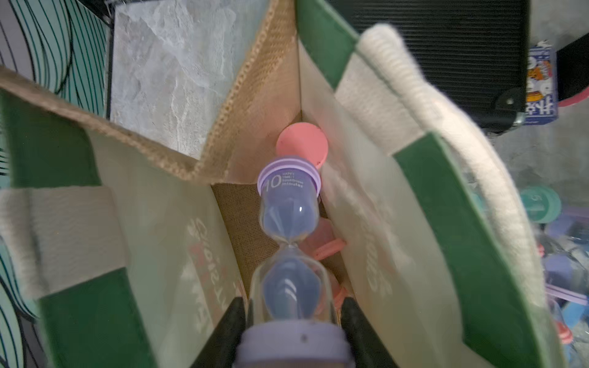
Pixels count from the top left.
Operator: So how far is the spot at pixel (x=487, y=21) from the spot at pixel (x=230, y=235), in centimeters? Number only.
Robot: 39.8
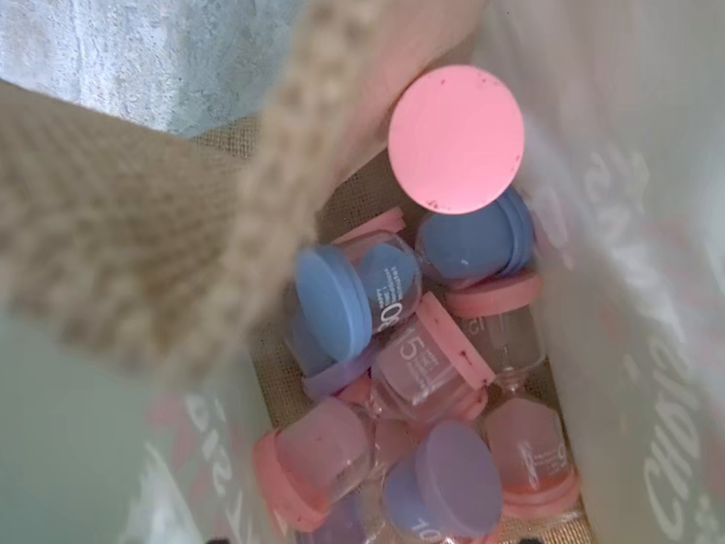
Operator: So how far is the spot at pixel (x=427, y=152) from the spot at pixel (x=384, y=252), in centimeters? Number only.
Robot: 5.2
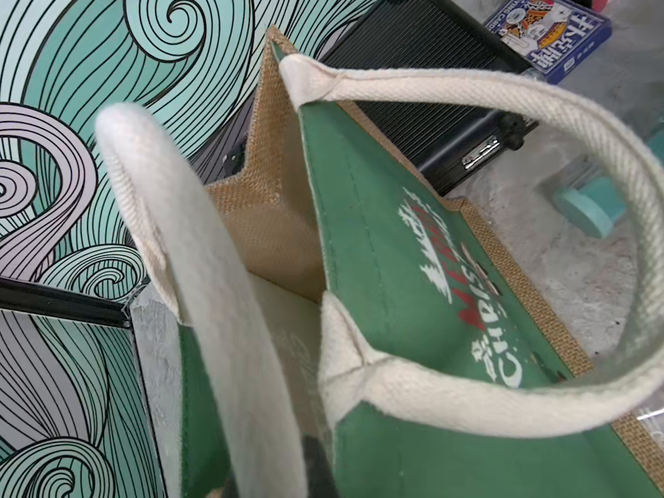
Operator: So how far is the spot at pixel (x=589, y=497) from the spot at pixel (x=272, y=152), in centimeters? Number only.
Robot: 21.4
